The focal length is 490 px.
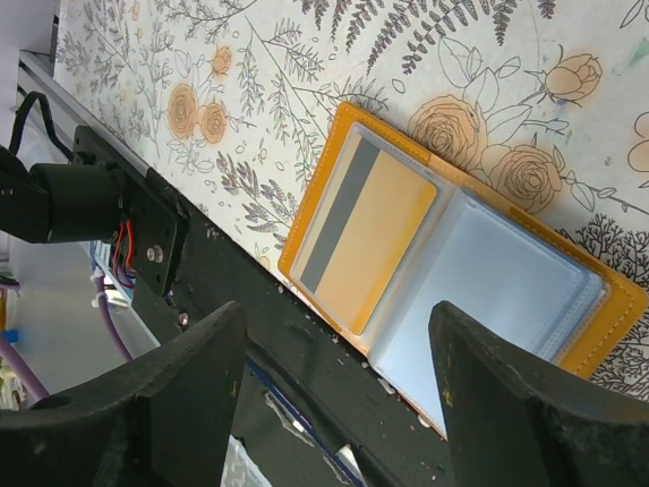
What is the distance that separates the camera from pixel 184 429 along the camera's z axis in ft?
0.299

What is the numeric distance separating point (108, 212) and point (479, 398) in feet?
1.188

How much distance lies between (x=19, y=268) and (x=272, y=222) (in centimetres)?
52.3

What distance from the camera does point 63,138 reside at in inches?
19.98

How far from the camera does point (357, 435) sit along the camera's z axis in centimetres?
26.0

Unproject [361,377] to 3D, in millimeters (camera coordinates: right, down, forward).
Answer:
(20, 70, 255)

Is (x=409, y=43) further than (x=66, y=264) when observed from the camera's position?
No

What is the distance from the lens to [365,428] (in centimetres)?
25.5

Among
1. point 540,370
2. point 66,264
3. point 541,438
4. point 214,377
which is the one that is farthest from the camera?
point 66,264

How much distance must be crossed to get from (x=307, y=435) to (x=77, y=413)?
233 mm

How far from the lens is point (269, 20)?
0.285 meters

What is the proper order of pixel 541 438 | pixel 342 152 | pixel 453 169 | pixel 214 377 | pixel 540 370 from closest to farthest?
1. pixel 541 438
2. pixel 540 370
3. pixel 214 377
4. pixel 453 169
5. pixel 342 152

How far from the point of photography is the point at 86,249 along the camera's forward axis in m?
0.493

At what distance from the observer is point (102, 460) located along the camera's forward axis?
6.1cm

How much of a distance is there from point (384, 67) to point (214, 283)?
18.7cm

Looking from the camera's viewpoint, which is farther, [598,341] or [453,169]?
[453,169]

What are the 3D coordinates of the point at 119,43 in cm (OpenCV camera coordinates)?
(-17.1, -16.7, 41.6)

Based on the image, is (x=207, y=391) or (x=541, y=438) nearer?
(x=541, y=438)

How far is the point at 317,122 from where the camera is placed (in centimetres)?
26.3

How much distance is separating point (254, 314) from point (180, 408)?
225mm

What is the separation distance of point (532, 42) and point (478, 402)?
0.147 m

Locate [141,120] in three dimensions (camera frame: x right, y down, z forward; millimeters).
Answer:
(-147, -99, 399)

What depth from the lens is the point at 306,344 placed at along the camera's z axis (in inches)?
11.12
